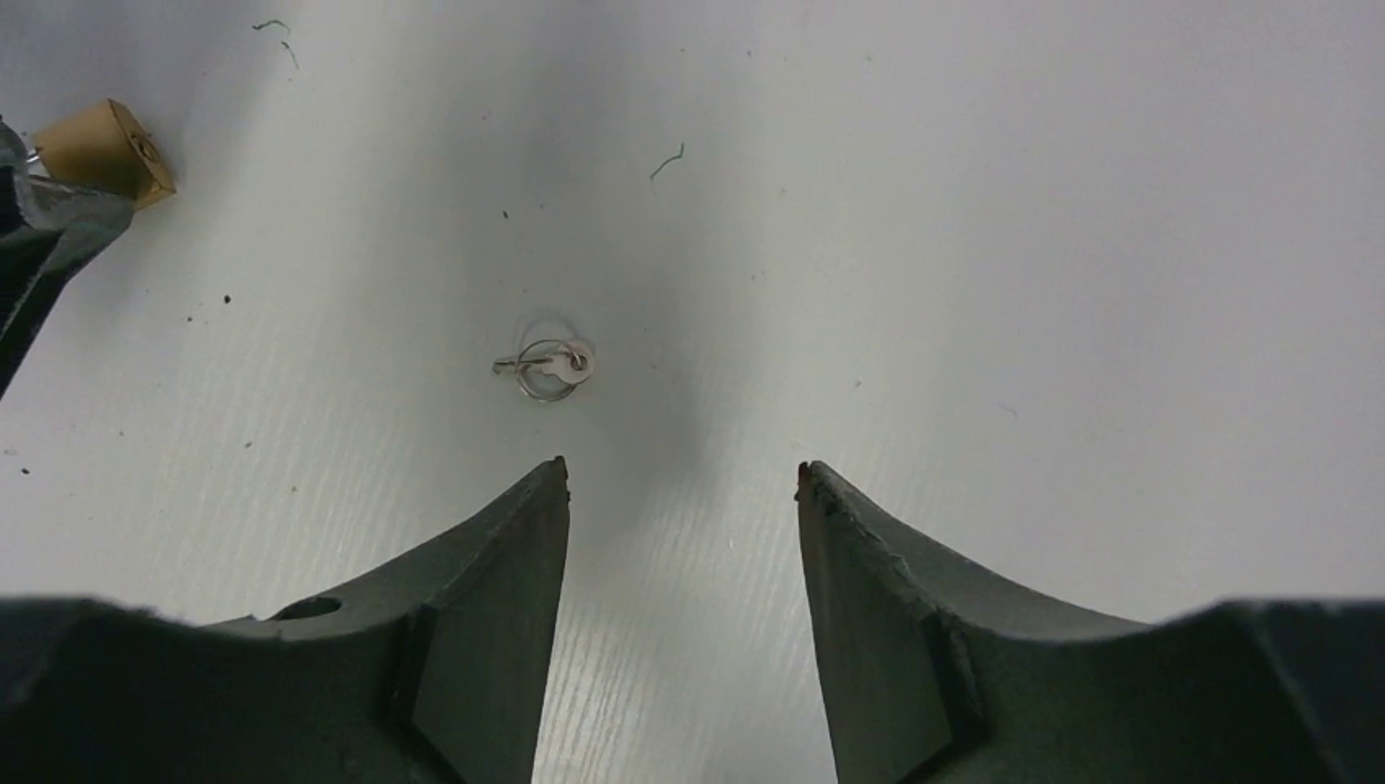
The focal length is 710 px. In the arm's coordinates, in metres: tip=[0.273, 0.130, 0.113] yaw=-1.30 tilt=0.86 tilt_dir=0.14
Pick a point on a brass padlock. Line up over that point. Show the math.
Brass padlock: pixel (98, 154)
Going straight down, the gripper lands at: (641, 431)
Offset right in the picture ~ -0.167 m
Offset up in the picture ~ 0.088 m
Picture right, in the arm's axes = (cos(yaw), sin(yaw)) = (cos(-1.30), sin(-1.30)) = (0.267, -0.964)
Picture up, in the arm's axes = (-sin(yaw), cos(yaw)) = (0.964, 0.267)
Move = offset right * picture right + offset up * picture up = -0.167 * (0.267, -0.964) + 0.088 * (0.964, 0.267) = (0.040, 0.184) m
New position = tip + move = (0.273, 0.130) + (0.040, 0.184) = (0.313, 0.314) m
Length of the move = sqrt(0.040**2 + 0.184**2) = 0.188 m
Lined up before moving (within 0.02 m)? 0.188 >= 0.02, so no
